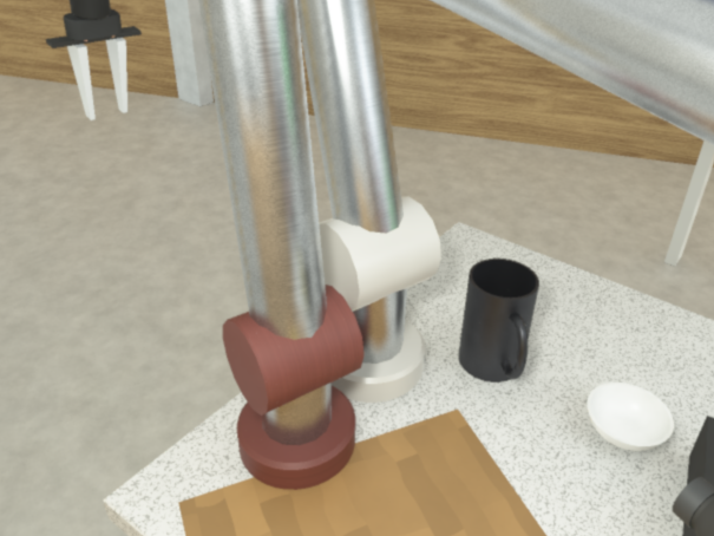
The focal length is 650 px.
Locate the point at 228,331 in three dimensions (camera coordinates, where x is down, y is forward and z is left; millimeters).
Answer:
(52, 550, 106)

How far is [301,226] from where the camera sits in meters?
0.48

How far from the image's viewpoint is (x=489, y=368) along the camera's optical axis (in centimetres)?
69.3

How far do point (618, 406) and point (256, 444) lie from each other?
368mm

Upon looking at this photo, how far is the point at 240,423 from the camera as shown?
2.007 ft

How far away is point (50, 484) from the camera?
4.399 ft

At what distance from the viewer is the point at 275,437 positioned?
591 millimetres

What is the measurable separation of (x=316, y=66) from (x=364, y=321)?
0.25 meters

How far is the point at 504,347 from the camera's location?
0.67 meters

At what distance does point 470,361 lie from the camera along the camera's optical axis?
2.308ft

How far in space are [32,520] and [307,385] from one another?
100.4 centimetres

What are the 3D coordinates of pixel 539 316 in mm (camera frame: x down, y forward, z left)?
(61, 794, -226)

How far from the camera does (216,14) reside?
0.41 m

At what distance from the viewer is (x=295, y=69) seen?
438 millimetres

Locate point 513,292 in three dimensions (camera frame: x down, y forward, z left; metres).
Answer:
(0.027, 0.710, -0.173)
